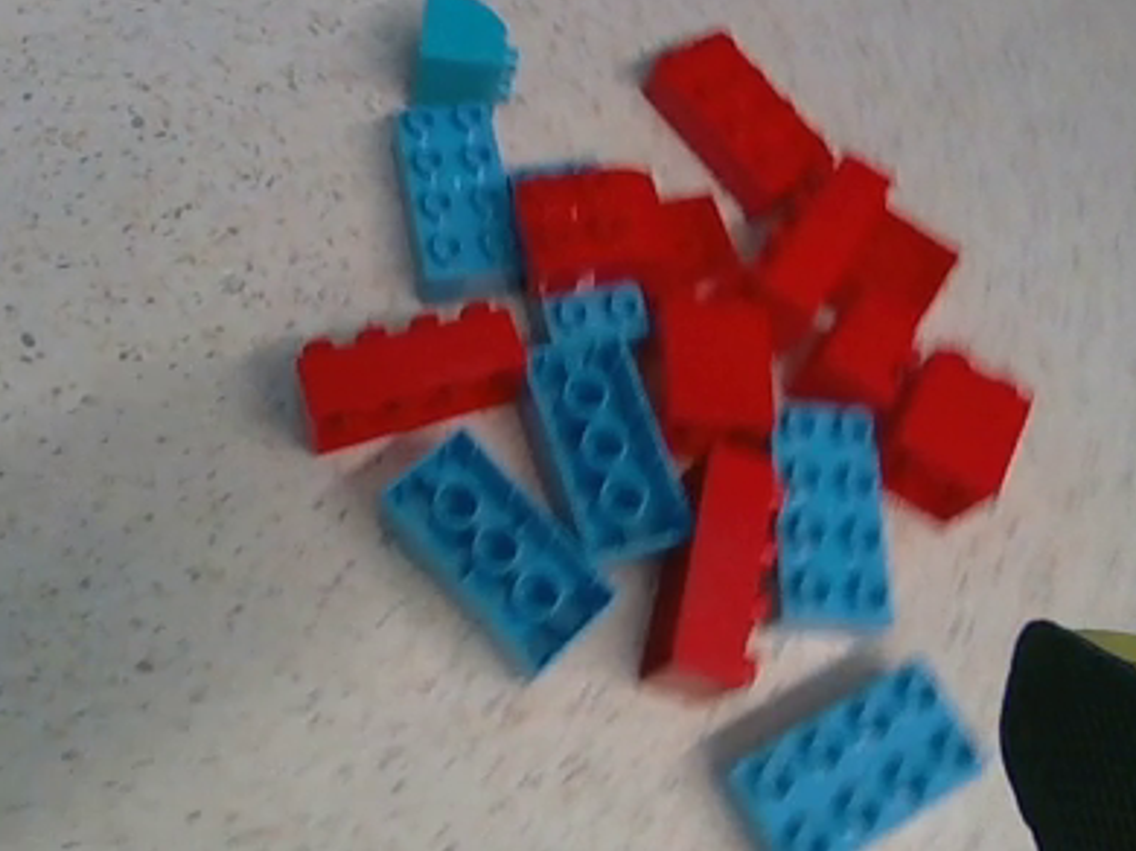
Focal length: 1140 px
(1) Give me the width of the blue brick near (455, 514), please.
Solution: around 3.3 centimeters
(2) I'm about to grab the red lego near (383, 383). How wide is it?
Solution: around 2.9 centimeters
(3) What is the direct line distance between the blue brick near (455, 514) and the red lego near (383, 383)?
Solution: around 4.2 centimeters
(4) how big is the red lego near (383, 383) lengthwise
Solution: around 6.3 centimeters
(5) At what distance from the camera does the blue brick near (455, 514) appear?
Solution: around 31.7 centimeters
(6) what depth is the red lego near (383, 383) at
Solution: around 31.7 centimeters
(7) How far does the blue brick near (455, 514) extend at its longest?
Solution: around 6.2 centimeters
